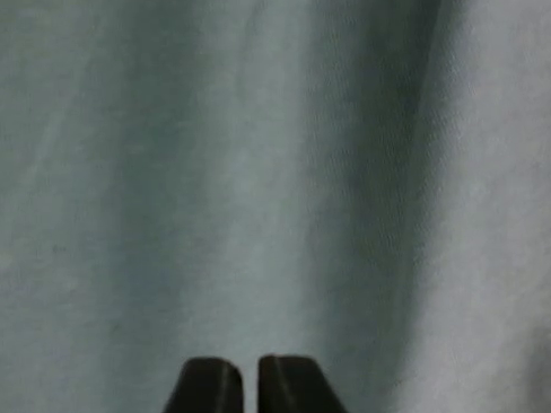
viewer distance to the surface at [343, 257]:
20.5 centimeters
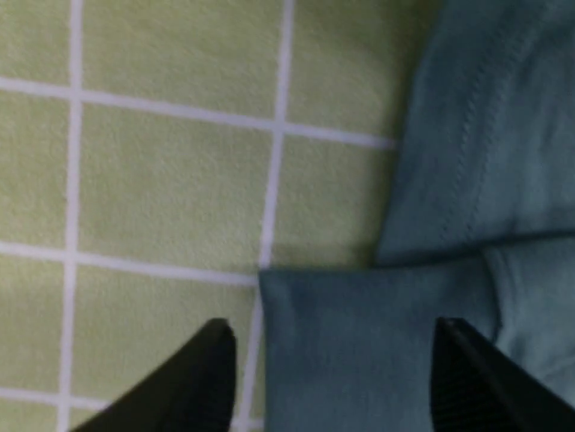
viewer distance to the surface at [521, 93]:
13.0 centimeters
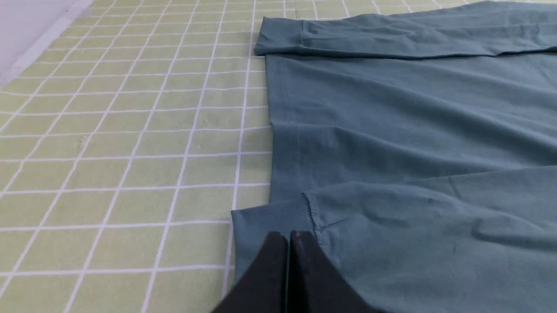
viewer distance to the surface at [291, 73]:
46.4 centimeters
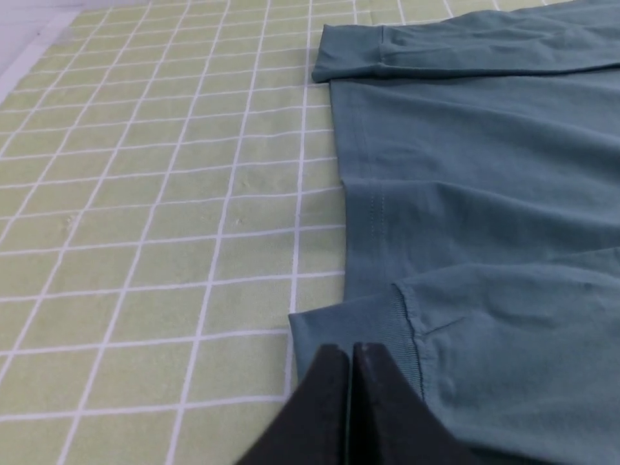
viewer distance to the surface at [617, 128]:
39.1 centimeters
